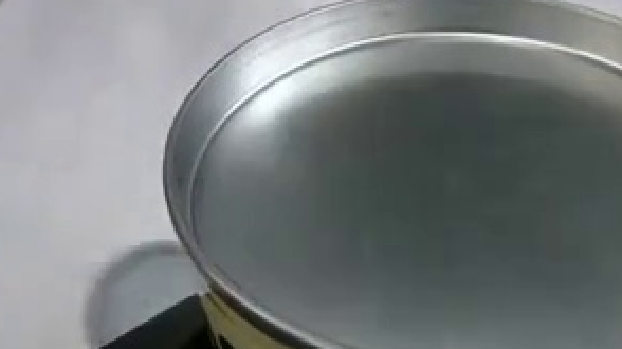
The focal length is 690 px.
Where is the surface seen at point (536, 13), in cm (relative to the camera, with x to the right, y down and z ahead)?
(3.2, -2.3, 9.7)

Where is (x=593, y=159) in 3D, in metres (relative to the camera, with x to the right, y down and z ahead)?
(0.034, -0.002, 0.080)

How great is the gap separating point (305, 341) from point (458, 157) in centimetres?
3.2

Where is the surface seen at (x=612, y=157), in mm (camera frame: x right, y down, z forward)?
(36, -2, 80)

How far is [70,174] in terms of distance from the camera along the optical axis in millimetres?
418

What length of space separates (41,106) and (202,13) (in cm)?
11.6

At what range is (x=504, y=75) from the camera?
0.306 feet

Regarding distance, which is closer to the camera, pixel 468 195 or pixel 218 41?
pixel 468 195

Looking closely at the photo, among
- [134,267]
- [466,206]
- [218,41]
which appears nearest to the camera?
[466,206]

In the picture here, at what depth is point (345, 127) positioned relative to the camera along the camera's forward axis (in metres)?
0.09

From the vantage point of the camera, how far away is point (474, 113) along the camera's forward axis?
8.8 cm

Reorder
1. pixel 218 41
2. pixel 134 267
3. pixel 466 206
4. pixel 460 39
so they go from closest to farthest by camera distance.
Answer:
pixel 466 206 < pixel 460 39 < pixel 134 267 < pixel 218 41

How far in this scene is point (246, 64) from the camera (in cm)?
9.5

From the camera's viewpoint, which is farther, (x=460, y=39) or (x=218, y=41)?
(x=218, y=41)

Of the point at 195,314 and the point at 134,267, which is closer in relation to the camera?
the point at 195,314

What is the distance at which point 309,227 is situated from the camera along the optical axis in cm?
7.7

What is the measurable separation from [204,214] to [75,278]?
0.33 meters

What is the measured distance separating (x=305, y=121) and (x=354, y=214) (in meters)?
0.02

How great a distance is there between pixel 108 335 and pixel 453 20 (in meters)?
0.25

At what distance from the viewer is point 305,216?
0.08m

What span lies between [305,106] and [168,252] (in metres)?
0.25

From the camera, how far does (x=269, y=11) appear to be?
1.548 ft

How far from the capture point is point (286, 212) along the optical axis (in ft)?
0.26
